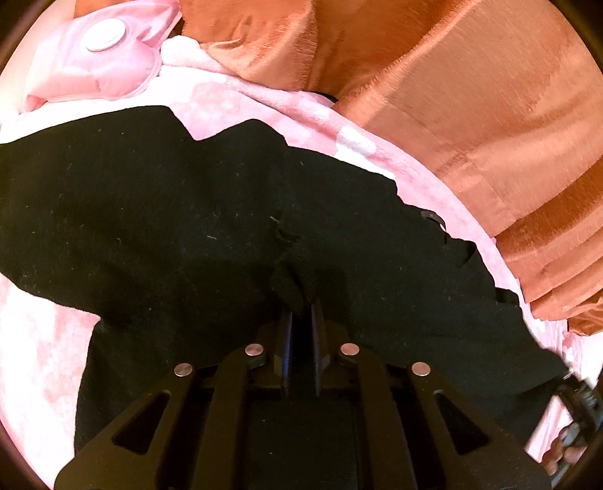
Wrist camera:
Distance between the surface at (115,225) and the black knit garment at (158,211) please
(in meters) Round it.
around 0.03 m
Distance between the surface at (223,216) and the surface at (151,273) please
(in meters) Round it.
around 0.05 m
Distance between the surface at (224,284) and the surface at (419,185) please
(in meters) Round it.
around 0.21 m
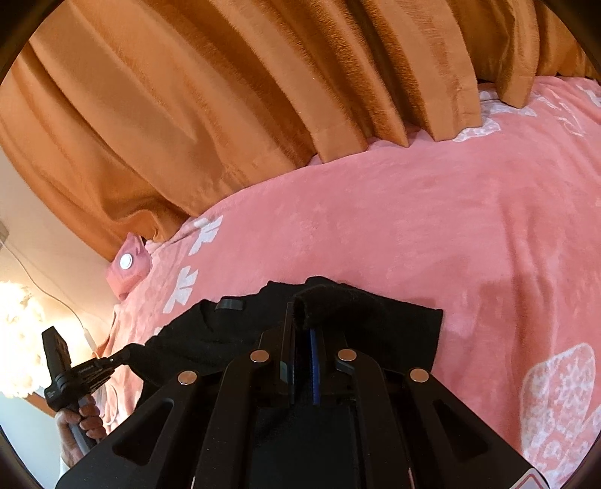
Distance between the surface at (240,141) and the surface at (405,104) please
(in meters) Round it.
around 0.29 m
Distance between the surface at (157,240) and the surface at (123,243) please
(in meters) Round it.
around 0.16 m
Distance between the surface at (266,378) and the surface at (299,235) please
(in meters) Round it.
around 0.27 m
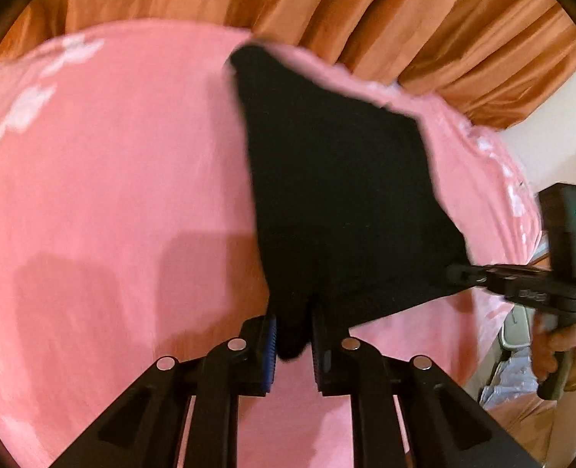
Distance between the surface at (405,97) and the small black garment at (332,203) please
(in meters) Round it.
around 0.45 m
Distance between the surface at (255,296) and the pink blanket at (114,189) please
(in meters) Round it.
around 0.12 m
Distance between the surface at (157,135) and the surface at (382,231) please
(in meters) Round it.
around 0.19 m
